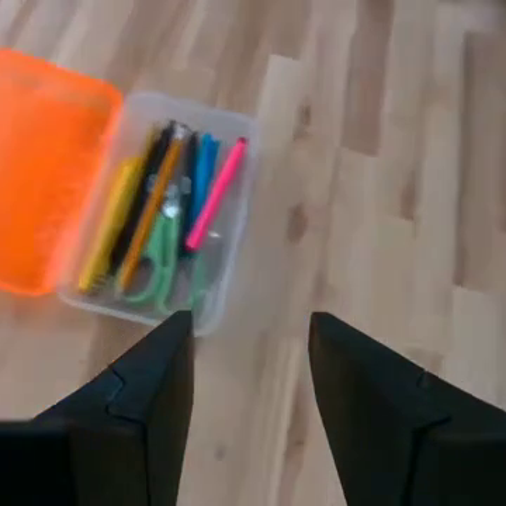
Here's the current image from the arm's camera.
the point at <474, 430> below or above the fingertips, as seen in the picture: below
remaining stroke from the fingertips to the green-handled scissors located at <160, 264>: 267 mm
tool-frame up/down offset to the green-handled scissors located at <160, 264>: down: 84 mm
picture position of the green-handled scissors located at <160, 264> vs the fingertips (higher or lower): higher
